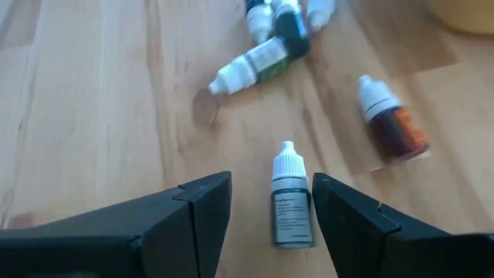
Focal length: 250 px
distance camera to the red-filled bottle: 116 mm
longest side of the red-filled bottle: 50 mm
